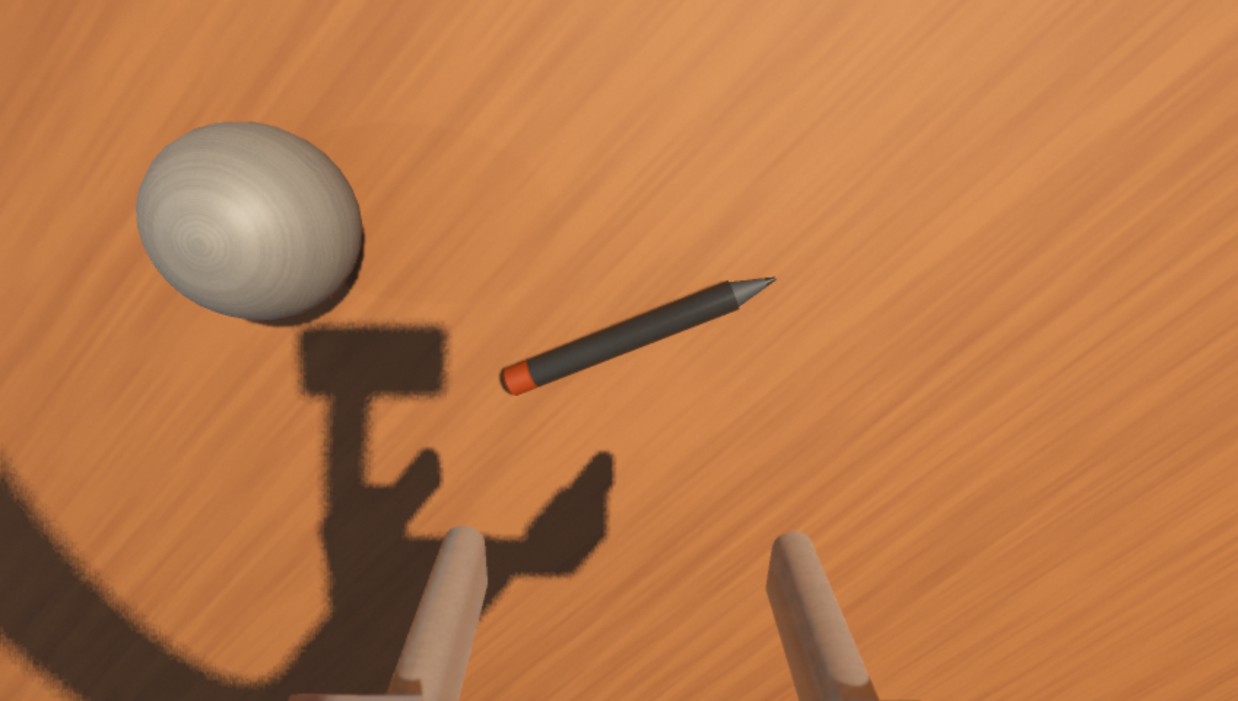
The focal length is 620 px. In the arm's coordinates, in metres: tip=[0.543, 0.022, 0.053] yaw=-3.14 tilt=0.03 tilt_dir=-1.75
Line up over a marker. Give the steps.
Marker: pixel (631, 335)
Going straight down, the gripper lands at: (619, 354)
Gap right in the image ≈ 0.004 m
Gap up in the image ≈ 0.012 m
Image right, in the arm's axes = (cos(yaw), sin(yaw)) = (cos(-3.14), sin(-3.14)) = (-1.000, -0.002)
Image up, in the arm's axes = (-sin(yaw), cos(yaw)) = (0.002, -1.000)
Move = gap right · image right + gap up · image up = 0.004 · (-1.000, -0.002) + 0.012 · (0.002, -1.000) = (-0.004, -0.012) m
Goal = tip + move = (0.543, 0.022) + (-0.004, -0.012) = (0.539, 0.010) m
Length of the move = √((-0.004)² + (-0.012)²) = 0.013 m
Lined up before the move (within 0.02 m)? 0.013 < 0.02, so yes
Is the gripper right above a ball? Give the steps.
Ball: pixel (248, 221)
Going straight down, the gripper lands at: (619, 354)
Gap right in the image ≈ -0.096 m
Gap up in the image ≈ 0.057 m
Image right, in the arm's axes = (cos(yaw), sin(yaw)) = (cos(-3.14), sin(-3.14)) = (-1.000, -0.002)
Image up, in the arm's axes = (-sin(yaw), cos(yaw)) = (0.002, -1.000)
Move = gap right · image right + gap up · image up = -0.096 · (-1.000, -0.002) + 0.057 · (0.002, -1.000) = (0.096, -0.057) m
Goal = tip + move = (0.543, 0.022) + (0.096, -0.057) = (0.639, -0.035) m
Length of the move = √(0.096² + (-0.057)²) = 0.112 m
Lined up (within 0.02 m)? 0.112 ≥ 0.02, so no
